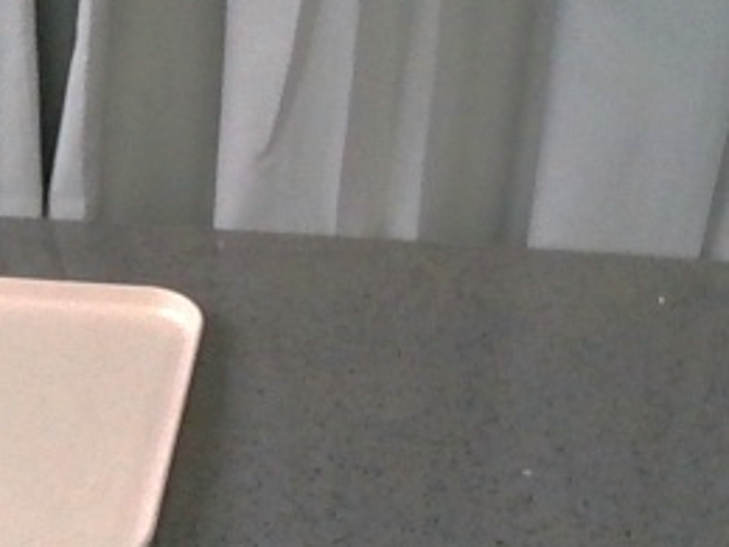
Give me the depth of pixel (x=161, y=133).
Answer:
Depth: 69.1 centimetres.
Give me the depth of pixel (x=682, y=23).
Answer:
Depth: 60.9 centimetres.
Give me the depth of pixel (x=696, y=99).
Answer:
Depth: 63.1 centimetres.
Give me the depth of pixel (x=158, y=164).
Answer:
Depth: 70.0 centimetres.
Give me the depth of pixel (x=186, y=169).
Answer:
Depth: 70.4 centimetres.
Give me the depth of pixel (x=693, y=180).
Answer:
Depth: 66.0 centimetres.
